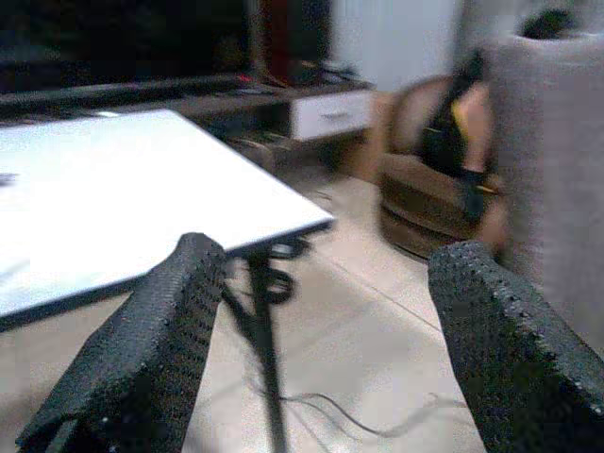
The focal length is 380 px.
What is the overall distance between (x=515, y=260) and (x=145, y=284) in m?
0.522

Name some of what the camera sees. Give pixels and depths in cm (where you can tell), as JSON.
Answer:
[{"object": "white drawer", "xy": [330, 111]}, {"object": "black table leg", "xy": [264, 348], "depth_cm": 53.7}, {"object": "thin cable", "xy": [369, 429]}]

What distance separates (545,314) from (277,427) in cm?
65.9

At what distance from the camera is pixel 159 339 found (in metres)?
0.061

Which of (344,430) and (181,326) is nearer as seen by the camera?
(181,326)

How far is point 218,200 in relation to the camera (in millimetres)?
470

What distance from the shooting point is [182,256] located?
0.279ft

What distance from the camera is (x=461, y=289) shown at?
3.36 inches

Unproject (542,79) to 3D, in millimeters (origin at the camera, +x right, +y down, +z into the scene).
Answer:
(273, -164, 434)

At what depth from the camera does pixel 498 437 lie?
0.234 feet

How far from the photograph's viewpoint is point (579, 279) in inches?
21.01

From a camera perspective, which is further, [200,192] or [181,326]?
[200,192]

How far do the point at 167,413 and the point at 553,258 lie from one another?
0.521 m

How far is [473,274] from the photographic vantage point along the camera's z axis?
81 mm

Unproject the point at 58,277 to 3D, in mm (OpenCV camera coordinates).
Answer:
(-207, 47, 320)

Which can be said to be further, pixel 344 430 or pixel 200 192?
pixel 344 430

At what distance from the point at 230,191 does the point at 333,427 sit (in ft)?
2.390

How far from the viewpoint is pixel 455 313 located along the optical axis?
8.9 centimetres
